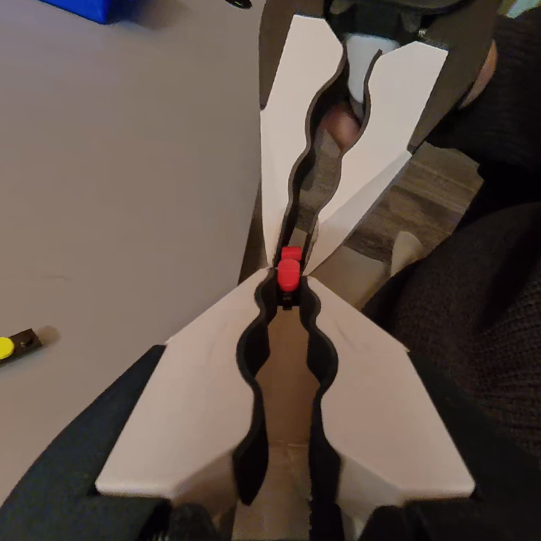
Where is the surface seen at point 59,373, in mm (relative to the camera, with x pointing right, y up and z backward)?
(-86, -44, -161)

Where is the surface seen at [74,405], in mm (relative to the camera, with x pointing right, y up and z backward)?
(-78, -56, -155)

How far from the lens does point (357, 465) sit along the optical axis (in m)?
0.064

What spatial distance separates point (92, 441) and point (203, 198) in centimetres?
19.2

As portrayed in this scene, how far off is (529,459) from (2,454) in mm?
165

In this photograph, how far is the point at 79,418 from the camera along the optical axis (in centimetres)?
7.6

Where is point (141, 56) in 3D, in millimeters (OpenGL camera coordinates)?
(-93, 155, -311)

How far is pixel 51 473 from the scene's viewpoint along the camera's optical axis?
0.214ft

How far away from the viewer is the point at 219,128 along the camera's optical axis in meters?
0.294

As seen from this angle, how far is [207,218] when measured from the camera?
23.9 cm

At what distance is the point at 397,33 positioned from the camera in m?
0.168

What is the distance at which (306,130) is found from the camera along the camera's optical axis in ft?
0.532

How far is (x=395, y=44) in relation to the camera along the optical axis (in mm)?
175

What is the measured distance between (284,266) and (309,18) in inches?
4.16

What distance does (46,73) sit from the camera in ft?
0.865

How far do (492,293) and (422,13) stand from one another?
0.468 feet
